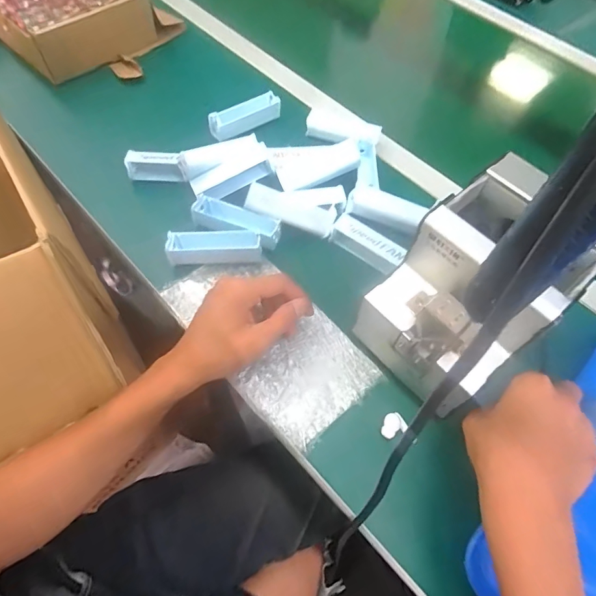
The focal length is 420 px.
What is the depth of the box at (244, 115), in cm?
59.0
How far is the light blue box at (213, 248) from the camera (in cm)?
46.1
